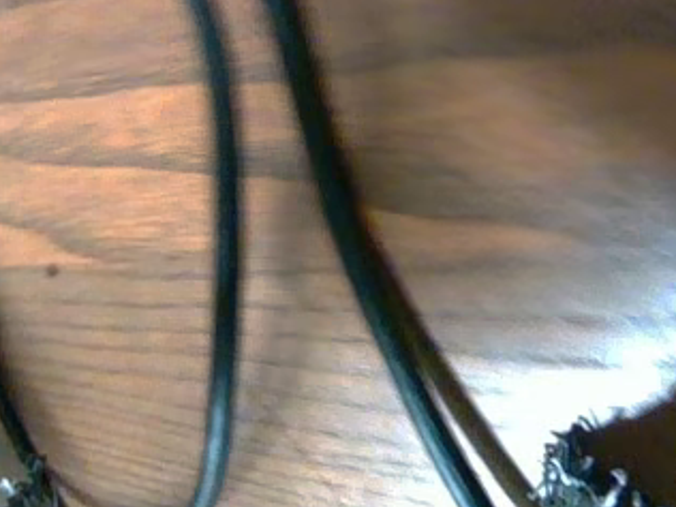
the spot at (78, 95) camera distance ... 135 mm
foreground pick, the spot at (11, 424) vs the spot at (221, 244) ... the spot at (221, 244)
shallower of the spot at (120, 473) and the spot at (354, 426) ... the spot at (354, 426)
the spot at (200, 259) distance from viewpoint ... 127 mm
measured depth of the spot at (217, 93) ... 111 mm
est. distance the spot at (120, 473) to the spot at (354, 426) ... 81 mm
